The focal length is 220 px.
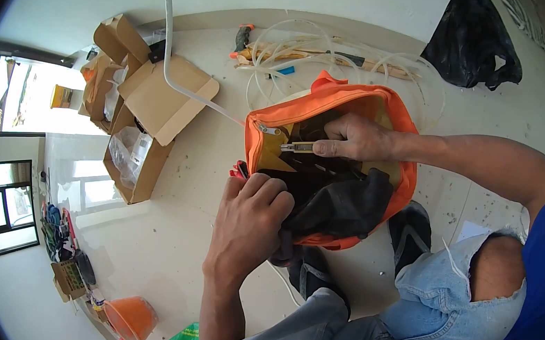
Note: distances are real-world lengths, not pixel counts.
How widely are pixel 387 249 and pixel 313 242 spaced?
303mm

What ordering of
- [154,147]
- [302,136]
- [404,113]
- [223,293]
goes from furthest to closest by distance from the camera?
[154,147] > [302,136] > [404,113] > [223,293]

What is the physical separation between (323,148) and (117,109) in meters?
0.764

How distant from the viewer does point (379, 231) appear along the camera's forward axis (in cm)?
46.6

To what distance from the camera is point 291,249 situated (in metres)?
0.275

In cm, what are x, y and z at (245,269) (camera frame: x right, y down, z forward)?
(-3.4, 11.6, 23.1)

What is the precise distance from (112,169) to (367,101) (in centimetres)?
83.2

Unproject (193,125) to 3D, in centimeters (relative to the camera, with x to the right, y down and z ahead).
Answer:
(-24.2, -13.6, 61.4)

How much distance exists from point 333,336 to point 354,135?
1.164 ft

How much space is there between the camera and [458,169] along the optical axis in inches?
7.61

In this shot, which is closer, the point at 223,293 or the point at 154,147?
the point at 223,293

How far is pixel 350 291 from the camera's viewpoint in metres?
0.491

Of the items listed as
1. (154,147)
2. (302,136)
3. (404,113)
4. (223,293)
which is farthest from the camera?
(154,147)

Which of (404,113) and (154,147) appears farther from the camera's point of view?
(154,147)

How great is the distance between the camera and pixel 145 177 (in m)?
0.599

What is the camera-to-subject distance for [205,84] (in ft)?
1.900

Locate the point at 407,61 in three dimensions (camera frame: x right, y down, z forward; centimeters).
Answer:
(34.1, -28.8, 42.2)

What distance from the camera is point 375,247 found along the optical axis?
18.56 inches

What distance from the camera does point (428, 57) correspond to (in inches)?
14.60

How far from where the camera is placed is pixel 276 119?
0.284 metres

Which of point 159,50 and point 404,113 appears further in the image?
point 159,50

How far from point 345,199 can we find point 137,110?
26.36 inches

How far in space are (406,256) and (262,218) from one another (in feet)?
1.296
